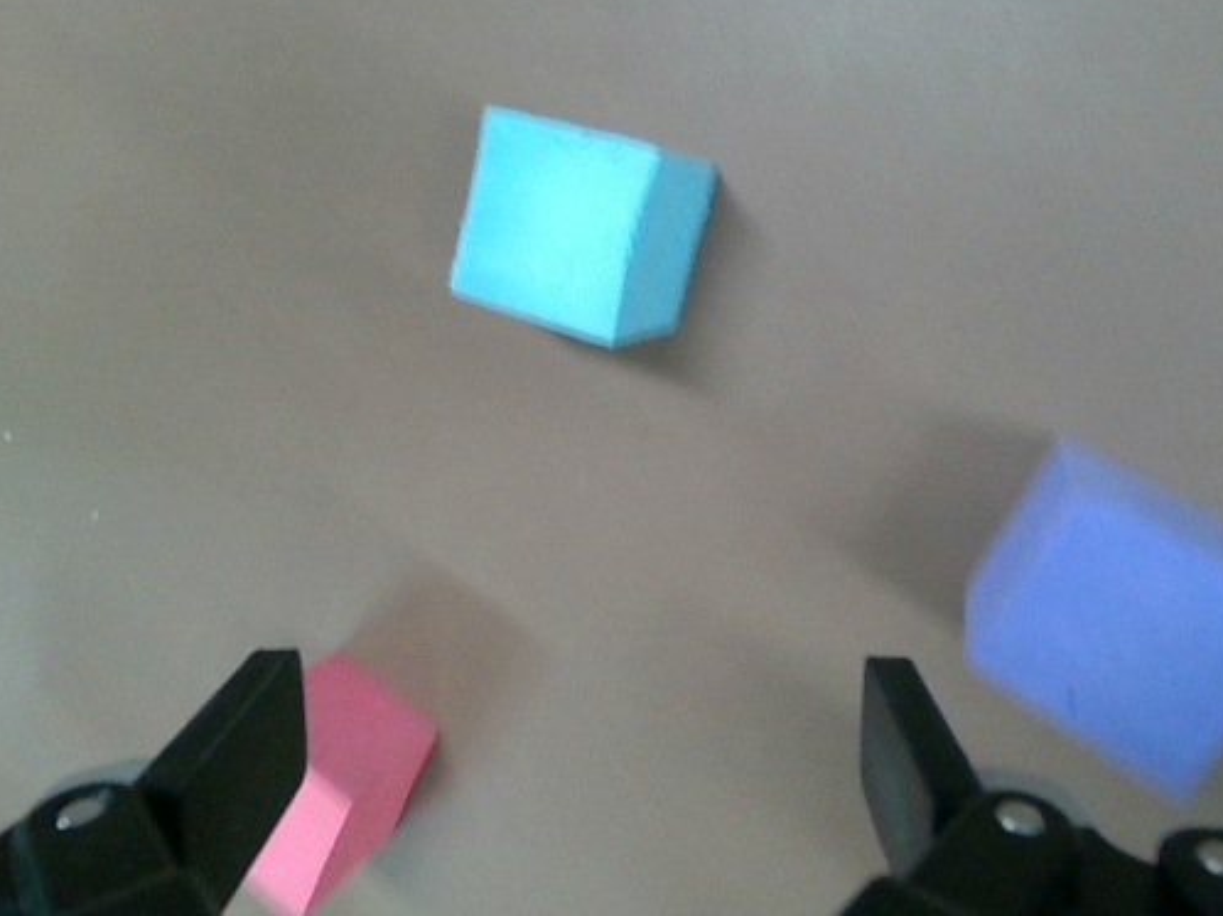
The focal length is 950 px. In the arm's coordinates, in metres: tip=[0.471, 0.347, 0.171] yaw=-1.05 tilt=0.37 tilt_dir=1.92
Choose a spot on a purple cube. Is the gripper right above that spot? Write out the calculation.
Purple cube: at (1130, 615)
Where the gripper would land: (803, 473)
Gap right in the picture ≈ 0.097 m
Gap up in the picture ≈ -0.019 m
Picture right, in the arm's axes = (cos(yaw), sin(yaw)) = (cos(-1.05), sin(-1.05)) = (0.498, -0.867)
Picture up, in the arm's axes = (-sin(yaw), cos(yaw)) = (0.867, 0.498)
Move = gap right × picture right + gap up × picture up = 0.097 × (0.498, -0.867) + (-0.019) × (0.867, 0.498) = (0.032, -0.094) m
New position = tip + move = (0.471, 0.347) + (0.032, -0.094) = (0.503, 0.253) m
Distance to move = √(0.032² + (-0.094)²) = 0.099 m
Lined up (within 0.02 m)? 0.099 ≥ 0.02, so no
